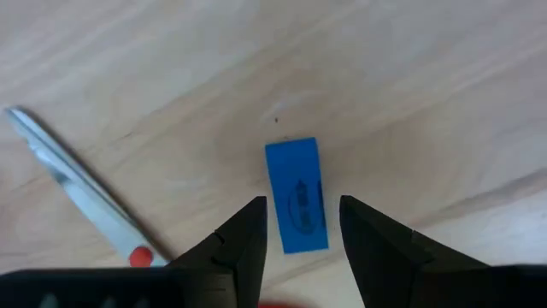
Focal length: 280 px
Compute the depth of pixel x=308, y=133 in camera coordinates. Report lengths in cm.
Maybe 11.3 cm.
Give the depth of pixel x=479, y=186 relative to the camera. Report lengths in cm.
Somewhere near 11.9 cm.
What's the z-distance of pixel x=281, y=187 from the camera? Report lengths in cm.
Around 11.5 cm.
What's the camera depth reading for pixel x=389, y=15? Report lengths in cm.
It's 9.9 cm away.
